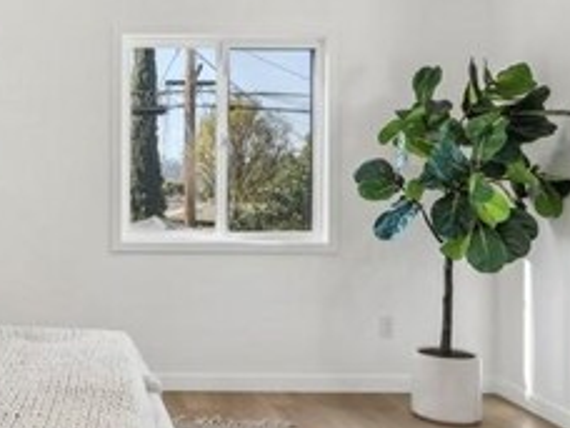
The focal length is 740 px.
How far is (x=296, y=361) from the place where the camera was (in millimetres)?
4317

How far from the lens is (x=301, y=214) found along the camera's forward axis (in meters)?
4.44

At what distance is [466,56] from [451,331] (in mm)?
1537

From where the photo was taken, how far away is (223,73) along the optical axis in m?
4.30

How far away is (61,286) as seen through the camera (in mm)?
4008

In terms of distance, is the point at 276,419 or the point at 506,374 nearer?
the point at 276,419

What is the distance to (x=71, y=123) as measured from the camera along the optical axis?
3.99 metres

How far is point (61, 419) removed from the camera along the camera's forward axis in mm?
1735

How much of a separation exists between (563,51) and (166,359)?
2.58 m

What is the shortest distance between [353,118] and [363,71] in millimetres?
274

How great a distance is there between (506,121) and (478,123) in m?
0.15

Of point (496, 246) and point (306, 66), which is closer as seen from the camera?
point (496, 246)

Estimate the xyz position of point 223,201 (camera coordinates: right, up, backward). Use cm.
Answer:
(-37, 7, -433)

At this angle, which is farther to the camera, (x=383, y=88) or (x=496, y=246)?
(x=383, y=88)

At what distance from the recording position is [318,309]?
4.34m

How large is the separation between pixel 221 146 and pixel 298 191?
0.52 meters

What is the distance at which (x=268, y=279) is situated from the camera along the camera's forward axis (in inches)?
168

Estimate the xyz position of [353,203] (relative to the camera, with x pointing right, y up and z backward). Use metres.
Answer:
(0.35, 0.06, -4.38)

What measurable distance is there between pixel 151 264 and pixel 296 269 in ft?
2.68

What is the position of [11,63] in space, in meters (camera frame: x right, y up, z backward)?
(-1.52, 0.84, -3.90)

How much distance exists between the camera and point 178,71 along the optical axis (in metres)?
4.27
